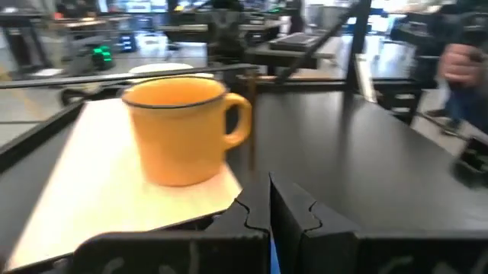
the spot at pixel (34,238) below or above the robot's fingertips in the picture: below
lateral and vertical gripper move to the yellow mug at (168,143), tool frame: 8.7 cm left / 3.2 cm down
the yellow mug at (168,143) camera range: 24.5 cm
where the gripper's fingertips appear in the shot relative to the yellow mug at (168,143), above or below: below
